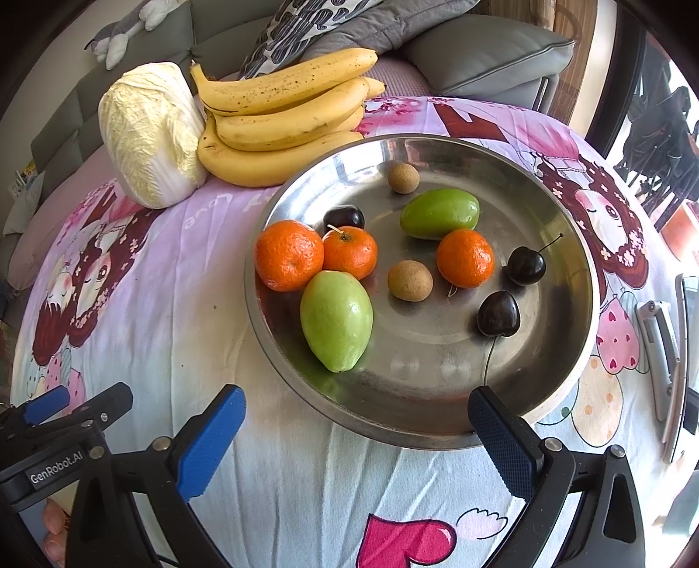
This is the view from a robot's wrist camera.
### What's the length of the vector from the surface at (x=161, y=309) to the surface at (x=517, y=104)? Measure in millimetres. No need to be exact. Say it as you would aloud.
six hundred nineteen millimetres

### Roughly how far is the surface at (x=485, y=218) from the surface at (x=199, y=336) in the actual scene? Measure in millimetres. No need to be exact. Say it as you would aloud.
two hundred thirty-eight millimetres

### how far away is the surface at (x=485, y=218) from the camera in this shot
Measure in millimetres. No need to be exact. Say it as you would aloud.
one hundred ninety-one millimetres

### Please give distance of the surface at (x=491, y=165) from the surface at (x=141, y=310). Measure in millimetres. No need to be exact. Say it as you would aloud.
three hundred thirty-four millimetres

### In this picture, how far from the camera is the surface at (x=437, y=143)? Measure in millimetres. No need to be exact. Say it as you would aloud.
one hundred ninety-five millimetres

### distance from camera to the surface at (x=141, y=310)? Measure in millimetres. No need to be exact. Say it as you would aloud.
one hundred eighty-six millimetres

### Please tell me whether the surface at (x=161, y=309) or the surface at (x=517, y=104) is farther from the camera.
the surface at (x=517, y=104)

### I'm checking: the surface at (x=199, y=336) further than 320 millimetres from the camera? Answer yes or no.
no

